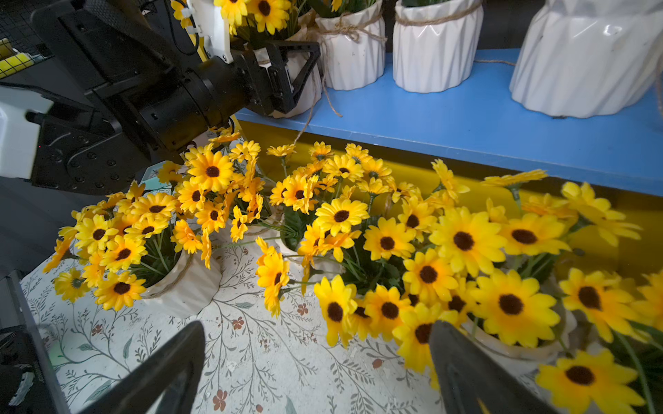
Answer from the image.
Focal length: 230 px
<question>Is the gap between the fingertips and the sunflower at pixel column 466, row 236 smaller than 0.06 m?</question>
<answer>no</answer>
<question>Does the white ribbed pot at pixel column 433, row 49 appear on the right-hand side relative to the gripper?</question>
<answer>yes</answer>
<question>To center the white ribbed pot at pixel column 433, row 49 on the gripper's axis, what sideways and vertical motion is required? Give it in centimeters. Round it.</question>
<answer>Right by 12 cm and up by 11 cm.</answer>
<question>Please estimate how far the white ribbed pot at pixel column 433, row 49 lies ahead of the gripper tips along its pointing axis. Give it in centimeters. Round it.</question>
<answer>Roughly 23 cm.</answer>
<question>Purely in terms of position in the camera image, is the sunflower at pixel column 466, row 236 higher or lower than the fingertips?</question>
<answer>Higher.</answer>
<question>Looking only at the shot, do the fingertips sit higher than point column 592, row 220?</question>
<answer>No.</answer>
